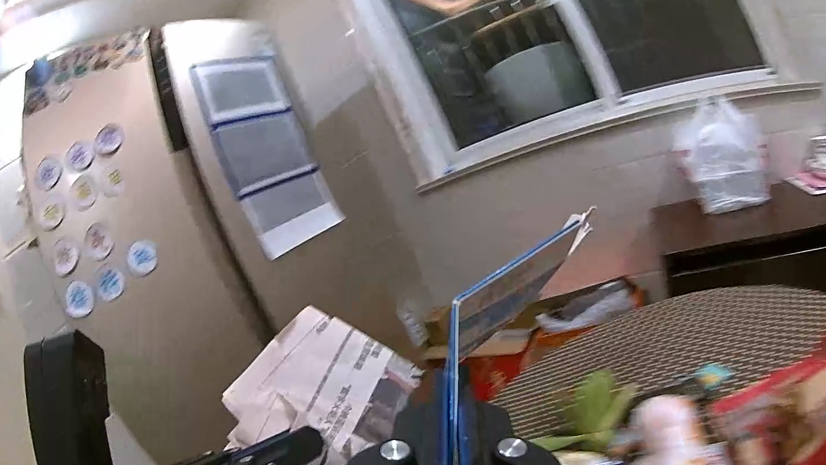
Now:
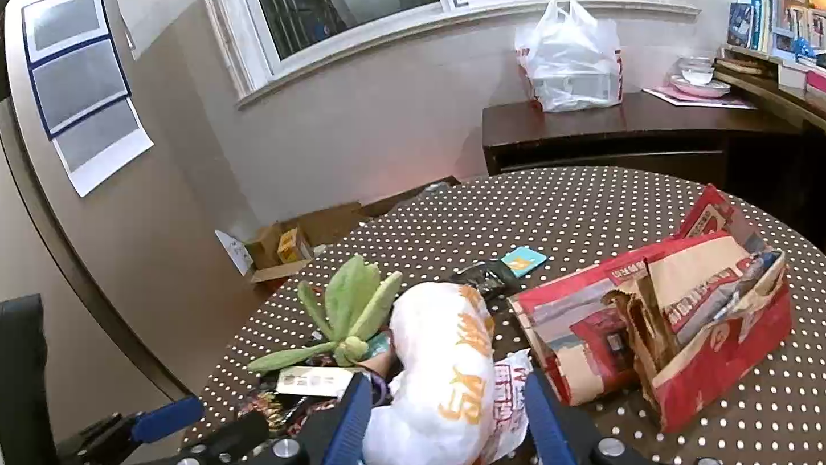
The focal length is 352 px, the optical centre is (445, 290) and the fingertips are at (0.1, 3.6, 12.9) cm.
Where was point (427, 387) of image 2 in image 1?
out of view
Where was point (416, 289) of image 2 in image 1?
[652, 400]
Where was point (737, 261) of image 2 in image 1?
out of view
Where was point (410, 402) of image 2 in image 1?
out of view
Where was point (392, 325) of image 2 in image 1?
[634, 425]
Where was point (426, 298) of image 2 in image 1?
[662, 407]
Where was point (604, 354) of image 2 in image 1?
[768, 444]
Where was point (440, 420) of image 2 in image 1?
out of view
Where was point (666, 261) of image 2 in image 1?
[808, 382]
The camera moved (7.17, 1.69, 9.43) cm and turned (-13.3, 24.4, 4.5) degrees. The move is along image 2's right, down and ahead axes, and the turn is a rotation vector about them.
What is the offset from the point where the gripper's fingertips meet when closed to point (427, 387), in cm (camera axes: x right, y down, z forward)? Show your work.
Match in image 1: out of view, so can't triangulate
Depth by eye ≈ 13.9 cm
Right of the camera = (x − centre x) × depth ÷ focal length = (427 − 445) × 13.9 ÷ 352 = -0.7 cm
Down from the camera = (y − centre y) × depth ÷ focal length = (387 − 290) × 13.9 ÷ 352 = 3.8 cm
Offset = (right, down, depth) − fingertips = (-0.7, 3.8, 13.9) − (0.1, 3.6, 12.9) = (-0.8, 0.2, 1.0) cm
Between the fingers? maybe
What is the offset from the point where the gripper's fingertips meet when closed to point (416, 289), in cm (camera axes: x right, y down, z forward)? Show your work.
Match in image 1: (652, 400)
Lens distortion: too large to triangulate
Depth by eye ≈ 19.0 cm
Right of the camera = (x − centre x) × depth ÷ focal length = (416 − 445) × 19.0 ÷ 352 = -1.6 cm
Down from the camera = (y − centre y) × depth ÷ focal length = (289 − 290) × 19.0 ÷ 352 = -0.1 cm
Offset = (right, down, depth) − fingertips = (-1.6, -0.1, 19.0) − (0.1, 3.6, 12.9) = (-1.7, -3.7, 6.1) cm
Between the fingers? no
